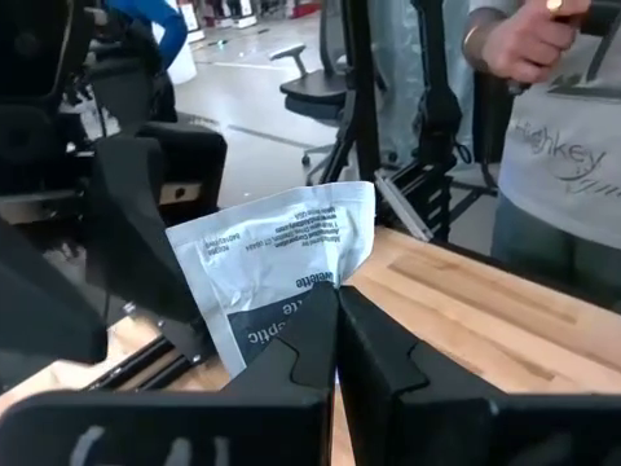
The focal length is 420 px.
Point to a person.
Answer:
[588,154]

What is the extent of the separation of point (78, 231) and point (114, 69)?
356mm

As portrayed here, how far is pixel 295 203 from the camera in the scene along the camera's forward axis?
10.7 cm

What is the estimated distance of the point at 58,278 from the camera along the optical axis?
10.3cm

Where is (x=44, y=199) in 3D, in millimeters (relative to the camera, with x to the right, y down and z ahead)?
(-98, -12, 151)

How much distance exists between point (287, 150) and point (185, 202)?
124.47 inches

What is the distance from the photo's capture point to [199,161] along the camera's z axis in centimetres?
20.0

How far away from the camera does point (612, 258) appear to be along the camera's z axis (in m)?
0.620

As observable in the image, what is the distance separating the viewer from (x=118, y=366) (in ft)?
1.914

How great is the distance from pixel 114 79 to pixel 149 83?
0.119 feet

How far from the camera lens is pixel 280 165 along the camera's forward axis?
3.116m

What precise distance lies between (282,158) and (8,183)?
10.181 ft

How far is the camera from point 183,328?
0.621 metres

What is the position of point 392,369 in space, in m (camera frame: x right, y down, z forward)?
(0.013, 0.021, 0.066)

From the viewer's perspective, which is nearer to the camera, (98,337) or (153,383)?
(98,337)

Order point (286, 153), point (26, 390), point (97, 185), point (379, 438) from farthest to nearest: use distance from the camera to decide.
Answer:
point (286, 153)
point (26, 390)
point (97, 185)
point (379, 438)

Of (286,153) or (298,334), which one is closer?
(298,334)

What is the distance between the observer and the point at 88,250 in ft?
0.540
